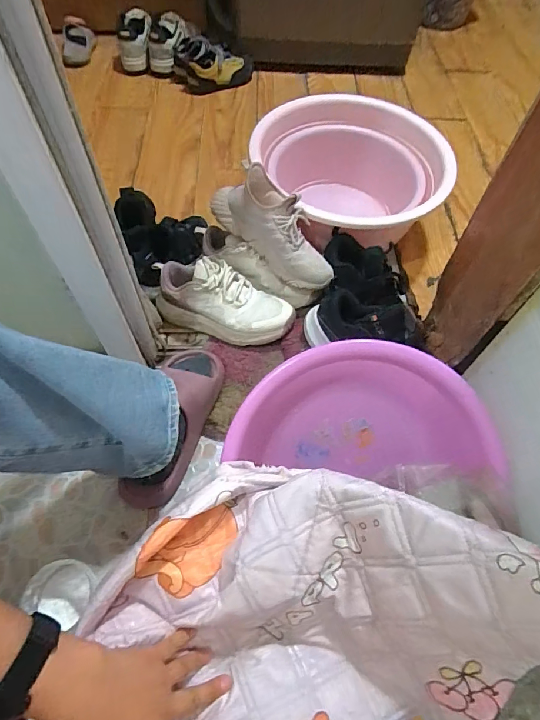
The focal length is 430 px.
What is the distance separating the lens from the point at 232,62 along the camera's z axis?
3.873 feet

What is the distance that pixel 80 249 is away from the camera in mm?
479

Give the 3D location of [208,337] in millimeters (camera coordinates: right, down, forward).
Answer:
(-111, -40, 773)

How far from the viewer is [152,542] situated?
0.450 m

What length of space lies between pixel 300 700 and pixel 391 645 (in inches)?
4.18

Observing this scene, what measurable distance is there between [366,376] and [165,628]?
39.6 cm

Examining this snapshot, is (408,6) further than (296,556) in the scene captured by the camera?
Yes

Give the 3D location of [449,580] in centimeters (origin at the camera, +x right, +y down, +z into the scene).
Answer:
(15.8, 19.4, 37.6)

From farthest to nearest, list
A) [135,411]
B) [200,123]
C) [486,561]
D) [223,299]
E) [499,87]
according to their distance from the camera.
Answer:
[499,87], [200,123], [223,299], [135,411], [486,561]

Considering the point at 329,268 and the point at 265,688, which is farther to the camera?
the point at 329,268

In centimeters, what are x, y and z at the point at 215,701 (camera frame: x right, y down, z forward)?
(-5.5, 34.1, 42.7)

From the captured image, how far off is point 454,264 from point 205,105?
33.91 inches

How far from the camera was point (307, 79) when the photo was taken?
125.2cm

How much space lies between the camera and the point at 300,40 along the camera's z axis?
3.986 feet

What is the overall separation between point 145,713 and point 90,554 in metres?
0.311

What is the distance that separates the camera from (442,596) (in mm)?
381

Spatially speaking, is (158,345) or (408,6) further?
(408,6)

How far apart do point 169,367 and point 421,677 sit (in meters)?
0.521

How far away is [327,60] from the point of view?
4.124 feet

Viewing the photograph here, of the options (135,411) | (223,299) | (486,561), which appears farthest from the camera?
(223,299)

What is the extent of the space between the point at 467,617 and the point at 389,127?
883mm

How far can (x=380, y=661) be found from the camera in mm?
456

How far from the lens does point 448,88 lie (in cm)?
129.4
